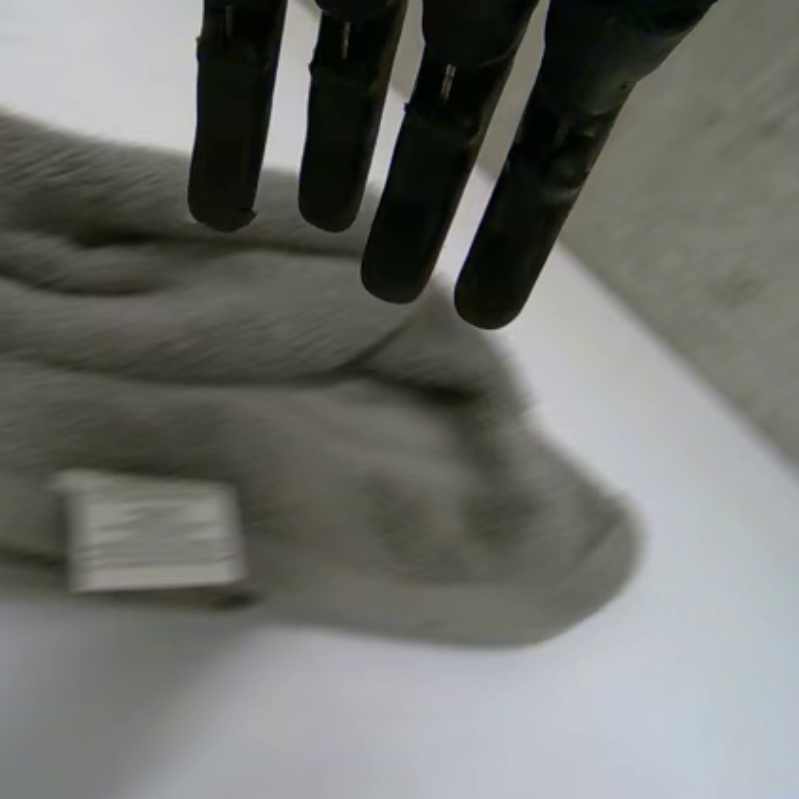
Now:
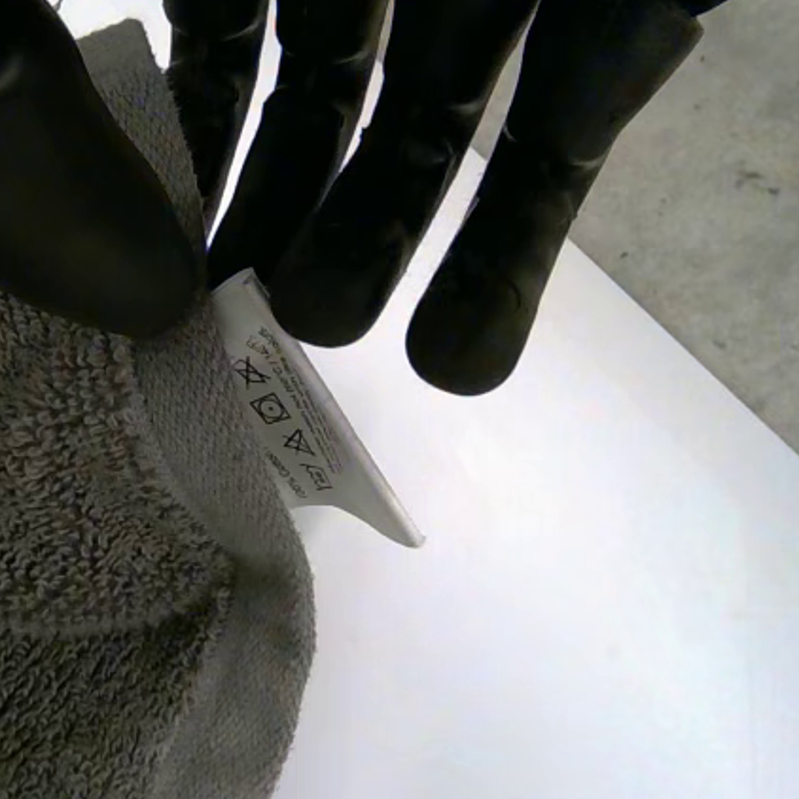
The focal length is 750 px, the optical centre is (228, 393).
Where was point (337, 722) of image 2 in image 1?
out of view
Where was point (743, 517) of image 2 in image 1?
out of view
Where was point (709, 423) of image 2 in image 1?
out of view
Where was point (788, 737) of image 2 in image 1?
out of view
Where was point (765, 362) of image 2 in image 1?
out of view
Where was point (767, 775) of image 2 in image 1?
out of view
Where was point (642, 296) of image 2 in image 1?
out of view
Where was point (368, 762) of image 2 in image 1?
out of view
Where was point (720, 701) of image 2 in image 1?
out of view
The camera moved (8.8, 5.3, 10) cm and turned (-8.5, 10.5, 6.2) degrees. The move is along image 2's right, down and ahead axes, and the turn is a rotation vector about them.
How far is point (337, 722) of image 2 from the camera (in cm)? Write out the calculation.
In image 1: out of view, so can't triangulate
Depth by eye ≈ 18.3 cm
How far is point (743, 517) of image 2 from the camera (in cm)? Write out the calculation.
In image 1: out of view, so can't triangulate
Depth by eye ≈ 39.6 cm
